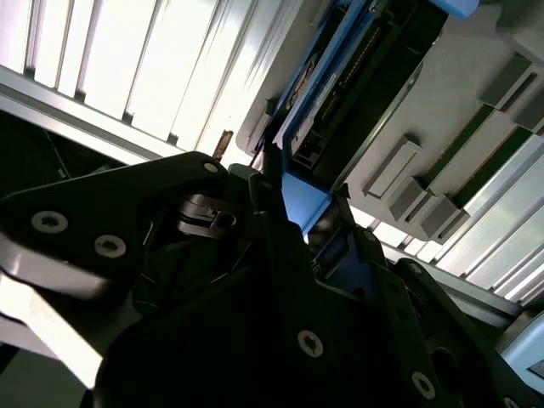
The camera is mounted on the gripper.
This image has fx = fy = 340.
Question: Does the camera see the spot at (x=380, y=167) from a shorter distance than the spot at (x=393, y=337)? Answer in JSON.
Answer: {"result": false}

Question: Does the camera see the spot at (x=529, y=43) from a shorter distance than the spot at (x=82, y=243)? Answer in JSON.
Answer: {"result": false}

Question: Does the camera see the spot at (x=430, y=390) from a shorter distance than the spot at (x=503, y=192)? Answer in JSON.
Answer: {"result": true}

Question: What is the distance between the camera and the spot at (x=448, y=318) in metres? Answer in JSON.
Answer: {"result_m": 0.098}

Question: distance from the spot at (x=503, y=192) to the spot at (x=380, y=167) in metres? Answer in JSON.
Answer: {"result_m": 0.120}

